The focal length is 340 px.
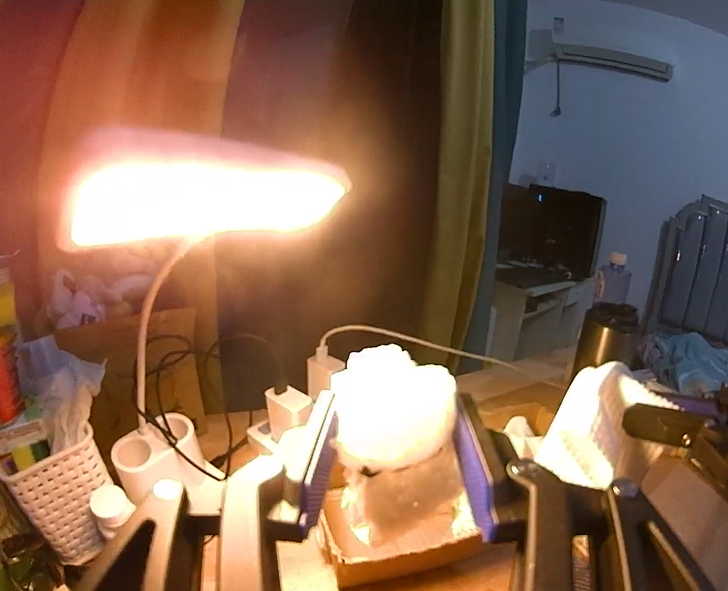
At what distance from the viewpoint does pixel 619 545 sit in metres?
0.039

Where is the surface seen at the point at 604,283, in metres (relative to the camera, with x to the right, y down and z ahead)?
(0.411, -0.027, 0.480)

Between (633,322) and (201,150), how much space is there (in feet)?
1.577

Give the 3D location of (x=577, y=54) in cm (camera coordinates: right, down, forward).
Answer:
(126.5, -154.0, 140.8)

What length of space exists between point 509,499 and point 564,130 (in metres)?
2.270

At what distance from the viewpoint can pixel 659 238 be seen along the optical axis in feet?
4.709

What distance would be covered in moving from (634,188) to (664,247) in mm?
396

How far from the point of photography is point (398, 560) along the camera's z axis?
0.176m

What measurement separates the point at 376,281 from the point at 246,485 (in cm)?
88.0

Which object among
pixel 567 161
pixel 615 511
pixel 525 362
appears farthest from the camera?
pixel 567 161

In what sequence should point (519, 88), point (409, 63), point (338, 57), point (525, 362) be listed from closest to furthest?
point (525, 362) < point (338, 57) < point (409, 63) < point (519, 88)

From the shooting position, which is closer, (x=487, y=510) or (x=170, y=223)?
(x=487, y=510)

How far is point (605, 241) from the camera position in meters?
1.645

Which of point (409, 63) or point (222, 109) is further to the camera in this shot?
point (409, 63)

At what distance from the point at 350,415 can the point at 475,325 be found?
107.7 cm

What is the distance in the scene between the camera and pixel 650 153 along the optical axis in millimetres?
1353

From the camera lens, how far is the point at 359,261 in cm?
89.3

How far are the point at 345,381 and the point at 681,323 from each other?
2.271 m

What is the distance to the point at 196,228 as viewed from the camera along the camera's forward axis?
0.419 ft

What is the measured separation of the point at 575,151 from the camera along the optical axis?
1.653 meters

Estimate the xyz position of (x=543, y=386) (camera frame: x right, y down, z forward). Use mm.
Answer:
(297, 148, 496)

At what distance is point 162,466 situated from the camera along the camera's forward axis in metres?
0.224
